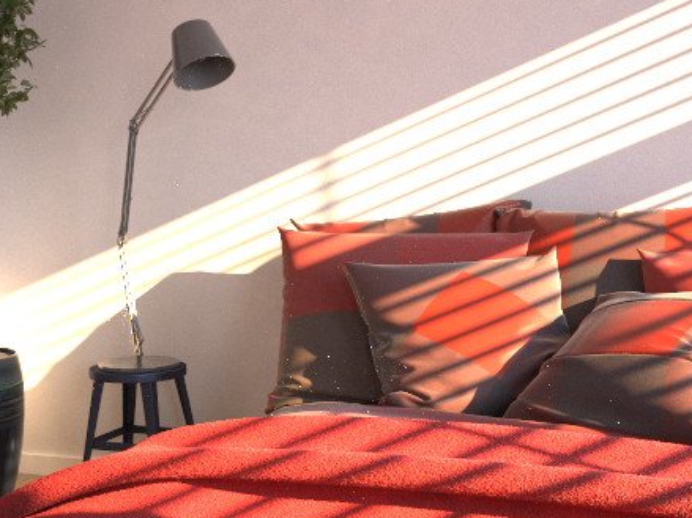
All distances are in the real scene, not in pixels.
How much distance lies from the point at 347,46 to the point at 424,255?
0.93 m

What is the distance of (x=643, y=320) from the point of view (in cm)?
347

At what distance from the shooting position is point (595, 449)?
2.79 metres

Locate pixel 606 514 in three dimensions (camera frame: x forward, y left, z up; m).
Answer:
(2.53, -0.45, -0.45)

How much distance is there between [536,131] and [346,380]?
1.10 metres

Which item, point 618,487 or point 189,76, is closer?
point 618,487

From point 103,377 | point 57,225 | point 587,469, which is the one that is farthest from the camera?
point 57,225

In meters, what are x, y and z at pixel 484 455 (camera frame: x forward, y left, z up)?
(2.82, -0.27, -0.39)

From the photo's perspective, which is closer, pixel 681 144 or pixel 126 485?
pixel 126 485

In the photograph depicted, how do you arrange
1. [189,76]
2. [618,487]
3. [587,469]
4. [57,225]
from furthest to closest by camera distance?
[57,225]
[189,76]
[587,469]
[618,487]

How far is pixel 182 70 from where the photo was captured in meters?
4.24

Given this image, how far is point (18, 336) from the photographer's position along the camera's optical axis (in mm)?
5216

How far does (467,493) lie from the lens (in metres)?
2.53

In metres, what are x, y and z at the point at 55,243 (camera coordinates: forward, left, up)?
(5.12, 1.08, 0.06)

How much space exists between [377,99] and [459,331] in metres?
1.16

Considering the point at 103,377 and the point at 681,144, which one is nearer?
the point at 681,144

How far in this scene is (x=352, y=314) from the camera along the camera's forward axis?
398cm

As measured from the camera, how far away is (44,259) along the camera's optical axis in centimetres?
514

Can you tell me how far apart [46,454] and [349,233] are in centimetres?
174

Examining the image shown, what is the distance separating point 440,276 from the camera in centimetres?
389

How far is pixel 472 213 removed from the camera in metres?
4.34

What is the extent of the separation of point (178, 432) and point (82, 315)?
80.1 inches

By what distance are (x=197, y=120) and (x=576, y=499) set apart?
272 centimetres
